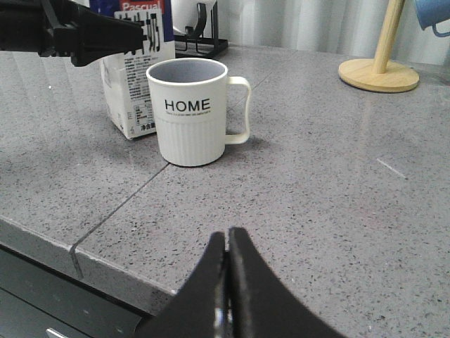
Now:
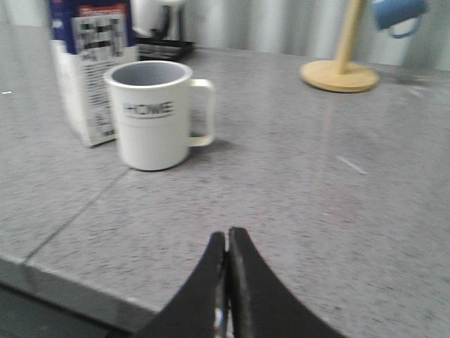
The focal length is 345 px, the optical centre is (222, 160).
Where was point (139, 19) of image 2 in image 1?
[174, 17]
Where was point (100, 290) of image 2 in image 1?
[142, 281]
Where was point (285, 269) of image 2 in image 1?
[326, 271]
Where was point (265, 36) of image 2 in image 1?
[301, 33]
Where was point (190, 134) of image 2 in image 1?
[227, 132]
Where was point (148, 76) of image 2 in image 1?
[187, 73]
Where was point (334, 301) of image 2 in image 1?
[378, 309]
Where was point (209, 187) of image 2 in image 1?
[246, 185]
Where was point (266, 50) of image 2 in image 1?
[301, 48]
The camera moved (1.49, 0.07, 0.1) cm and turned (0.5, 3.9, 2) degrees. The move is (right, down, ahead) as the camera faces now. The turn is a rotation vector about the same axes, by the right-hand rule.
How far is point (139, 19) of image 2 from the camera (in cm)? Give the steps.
In image 1: (174, 17)
Lens distortion: small
Without the rotation = (174, 17) rotated by (-0.5, -3.9, -2) degrees = (145, 21)
Disparity in x = 145 - 139 = 6 px, too small to triangulate
Depth by eye ~ 62.4 cm
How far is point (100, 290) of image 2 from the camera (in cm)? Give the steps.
In image 1: (142, 281)
Lens distortion: small
Without the rotation = (142, 281) rotated by (-0.5, -3.9, -2) degrees = (121, 290)
Disparity in x = 121 - 100 = 21 px
Pixels from centre = 121 - 222 = -101 px
Depth = (focal length * move right - pixels from centre * move ahead) / disparity = (345 * 1.49 - (-101) * 0.1) / 21 = (514.05 - (-10.1)) / 21 = 524.15 / 21 = 25.0 cm
